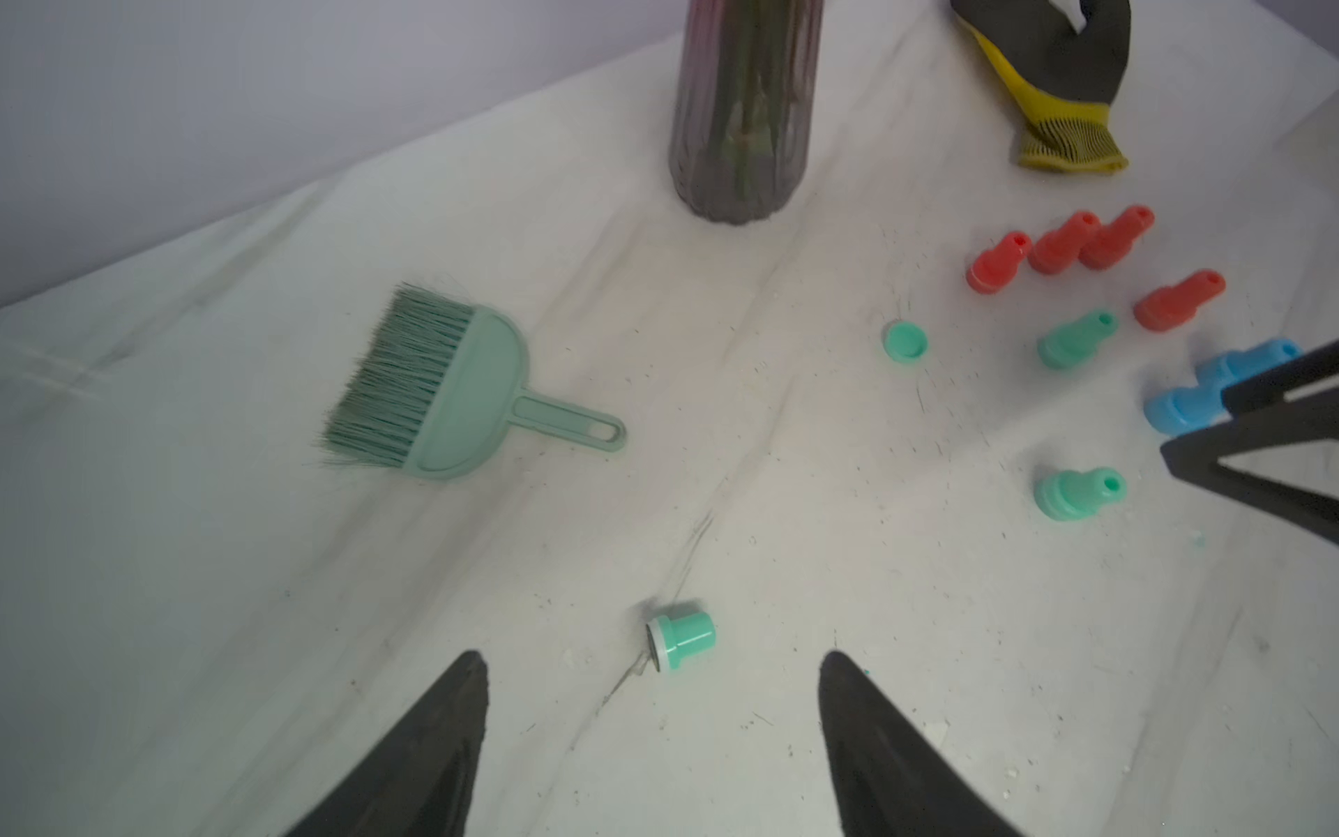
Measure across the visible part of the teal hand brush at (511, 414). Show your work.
True size: about 19.0 cm
Opposite edges: (359, 368), (620, 447)
Size in the image = sqrt((620 - 359)^2 + (447 - 368)^2) = 273 px
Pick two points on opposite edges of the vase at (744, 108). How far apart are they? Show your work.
True size: about 8.7 cm
Opposite edges: (677, 101), (810, 115)
Size in the image = sqrt((810 - 677)^2 + (115 - 101)^2) = 134 px
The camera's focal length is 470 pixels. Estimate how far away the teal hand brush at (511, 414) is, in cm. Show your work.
Distance from the camera = focal length * true size / size in the image = 470 * 19.0 / 273 = 32.7 cm
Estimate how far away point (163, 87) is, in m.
0.331
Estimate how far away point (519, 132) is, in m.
0.409
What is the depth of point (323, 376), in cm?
33.8
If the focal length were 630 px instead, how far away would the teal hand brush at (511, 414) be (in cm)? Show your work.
Distance from the camera = focal length * true size / size in the image = 630 * 19.0 / 273 = 43.8 cm
